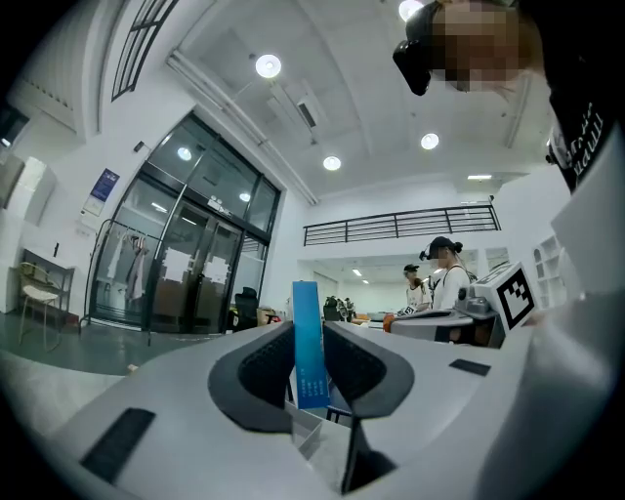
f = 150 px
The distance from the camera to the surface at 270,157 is 3.76 m.
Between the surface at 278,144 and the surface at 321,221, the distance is 2.95 m.
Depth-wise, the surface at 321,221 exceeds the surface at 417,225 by 1.60 m.
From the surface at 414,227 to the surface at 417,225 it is 0.10 m.
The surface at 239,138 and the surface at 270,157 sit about 1.01 m from each other.
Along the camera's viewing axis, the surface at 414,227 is 3.45 m out.
